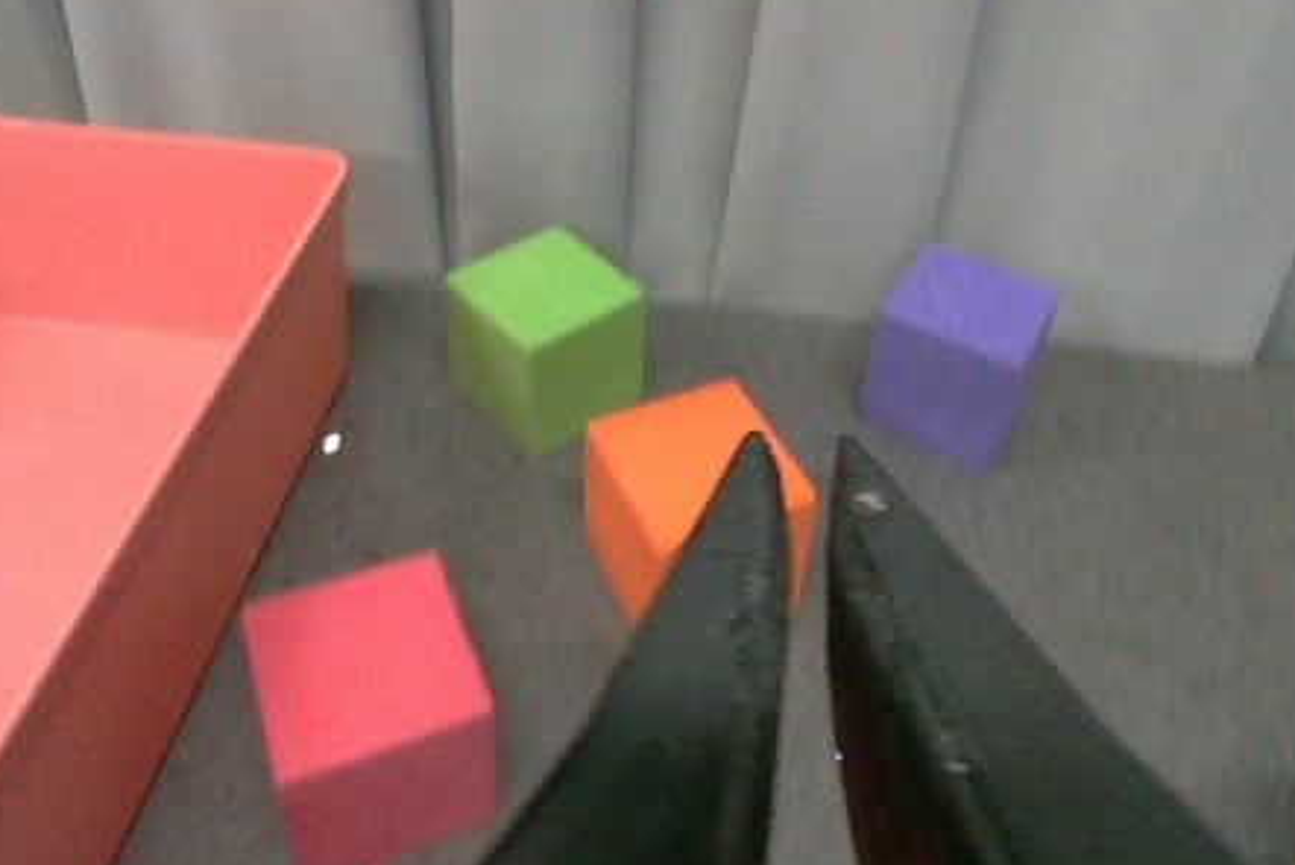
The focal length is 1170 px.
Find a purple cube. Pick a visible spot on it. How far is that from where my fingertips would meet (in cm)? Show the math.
Where the fingertips would meet: at (799, 473), depth: about 10.2 cm
Purple cube: at (959, 332), depth: about 47.1 cm
Forward = object depth - fingertip depth = 47.1 - 10.2 = 36.9 cm
Right of the fingertips: about 10.2 cm
Down from the fingertips: about 1.0 cm
Straight-line distance = sqrt(forward^2 + right^2 + down^2) = sqrt(36.9^2 + 10.2^2 + 1.0^2) = 38.3 cm
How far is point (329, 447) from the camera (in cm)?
48.6
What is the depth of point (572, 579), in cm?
43.4
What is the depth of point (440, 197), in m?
0.57
